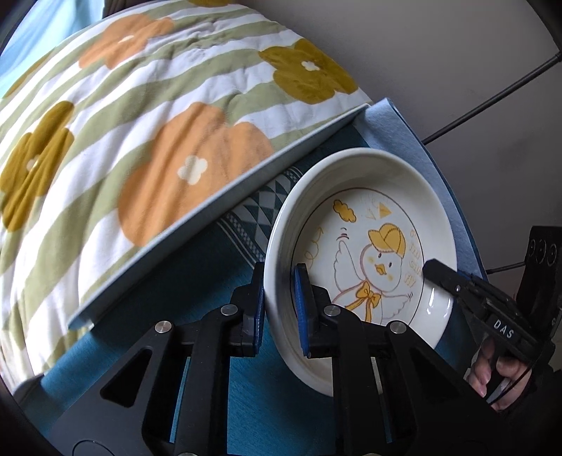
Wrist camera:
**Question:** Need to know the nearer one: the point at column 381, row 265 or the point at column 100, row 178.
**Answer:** the point at column 381, row 265

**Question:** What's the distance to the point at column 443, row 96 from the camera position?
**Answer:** approximately 16.7 inches

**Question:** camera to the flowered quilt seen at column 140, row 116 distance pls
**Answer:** approximately 12.0 inches

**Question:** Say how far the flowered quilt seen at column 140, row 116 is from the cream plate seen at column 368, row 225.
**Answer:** approximately 16.1 inches

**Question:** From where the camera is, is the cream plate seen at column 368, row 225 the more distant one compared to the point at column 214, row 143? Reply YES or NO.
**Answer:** NO

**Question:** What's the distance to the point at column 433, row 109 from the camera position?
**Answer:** approximately 18.8 inches

